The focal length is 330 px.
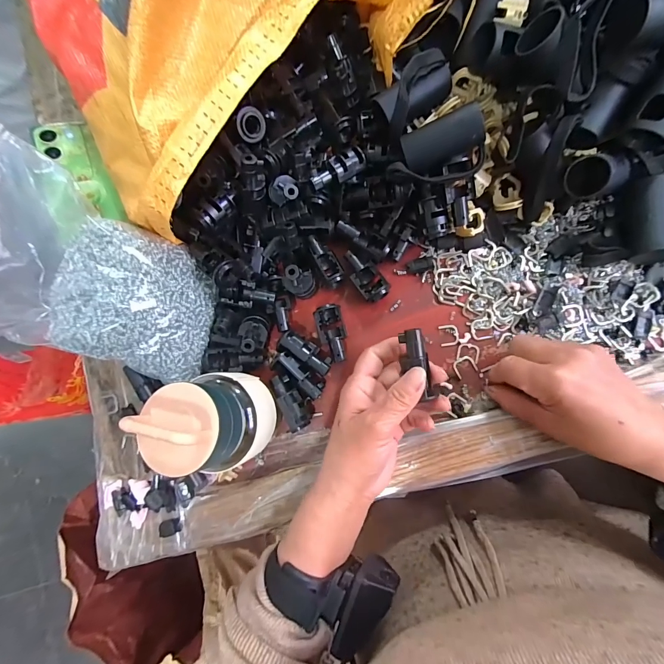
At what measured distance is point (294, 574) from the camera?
0.23 m

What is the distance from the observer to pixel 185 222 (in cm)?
31.3

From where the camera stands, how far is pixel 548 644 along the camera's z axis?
160mm

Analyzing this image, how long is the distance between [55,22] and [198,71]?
0.563 feet

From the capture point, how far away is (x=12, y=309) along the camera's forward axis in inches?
9.45

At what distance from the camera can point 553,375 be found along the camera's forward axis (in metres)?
0.22

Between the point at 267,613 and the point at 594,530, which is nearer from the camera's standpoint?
the point at 267,613

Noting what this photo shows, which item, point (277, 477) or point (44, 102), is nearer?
point (277, 477)

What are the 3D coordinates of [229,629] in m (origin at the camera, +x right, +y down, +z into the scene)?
(-0.071, 0.208, 0.233)

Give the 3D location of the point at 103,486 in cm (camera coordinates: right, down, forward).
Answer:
(-22.1, 14.9, 32.2)

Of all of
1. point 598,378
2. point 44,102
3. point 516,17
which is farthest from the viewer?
point 44,102

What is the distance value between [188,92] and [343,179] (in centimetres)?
13.3

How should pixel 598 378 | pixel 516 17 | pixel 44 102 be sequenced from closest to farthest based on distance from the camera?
1. pixel 598 378
2. pixel 516 17
3. pixel 44 102

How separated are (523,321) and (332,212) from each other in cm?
19.8

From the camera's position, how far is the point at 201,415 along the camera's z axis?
0.723ft

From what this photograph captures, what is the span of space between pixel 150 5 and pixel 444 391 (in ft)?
1.15

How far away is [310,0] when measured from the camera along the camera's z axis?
0.25 metres

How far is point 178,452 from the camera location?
0.22 meters

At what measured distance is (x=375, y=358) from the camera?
0.27m

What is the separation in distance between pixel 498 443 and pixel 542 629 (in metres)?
0.13

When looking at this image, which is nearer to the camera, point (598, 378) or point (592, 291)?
point (598, 378)

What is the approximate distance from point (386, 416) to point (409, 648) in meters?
0.12

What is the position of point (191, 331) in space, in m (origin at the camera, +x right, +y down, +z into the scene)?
(-0.122, -0.001, 0.289)
